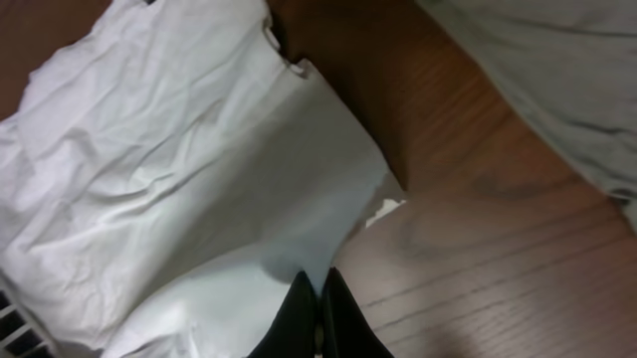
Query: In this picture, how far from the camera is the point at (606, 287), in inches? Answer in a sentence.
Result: The range from the camera to the point at (606, 287) is 8.9 inches.
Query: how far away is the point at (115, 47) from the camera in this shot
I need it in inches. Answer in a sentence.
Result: In camera coordinates, the point at (115, 47) has a depth of 11.6 inches.
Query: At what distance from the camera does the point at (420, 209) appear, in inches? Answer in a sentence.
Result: Looking through the camera, the point at (420, 209) is about 9.8 inches away.
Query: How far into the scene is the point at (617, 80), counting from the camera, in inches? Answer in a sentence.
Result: The distance between the lens and the point at (617, 80) is 7.8 inches.
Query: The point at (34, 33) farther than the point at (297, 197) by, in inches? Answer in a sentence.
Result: The depth gap between the point at (297, 197) and the farther point at (34, 33) is 1.7 inches.
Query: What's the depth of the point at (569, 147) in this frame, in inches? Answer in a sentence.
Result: From where the picture was taken, the point at (569, 147) is about 8.5 inches away.
